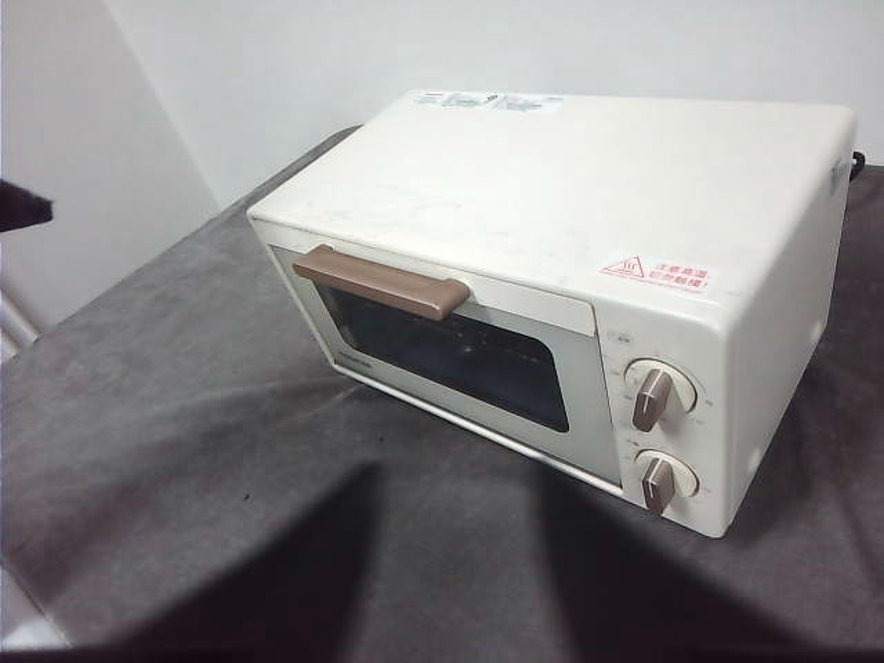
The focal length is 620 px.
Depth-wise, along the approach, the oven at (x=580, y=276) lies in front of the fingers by 20 centimeters.
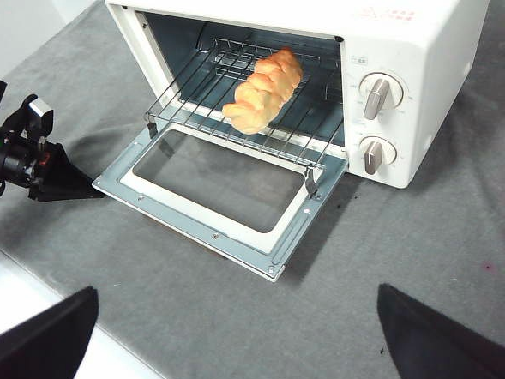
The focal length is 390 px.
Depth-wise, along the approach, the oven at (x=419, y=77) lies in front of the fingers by 21 centimeters.
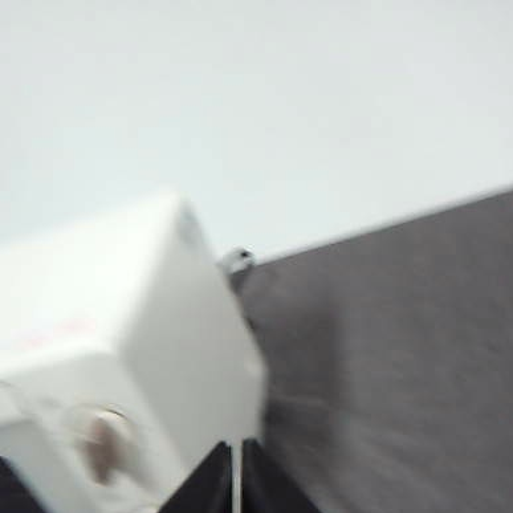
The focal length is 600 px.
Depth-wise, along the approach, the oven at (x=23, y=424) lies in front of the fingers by 17 centimeters.
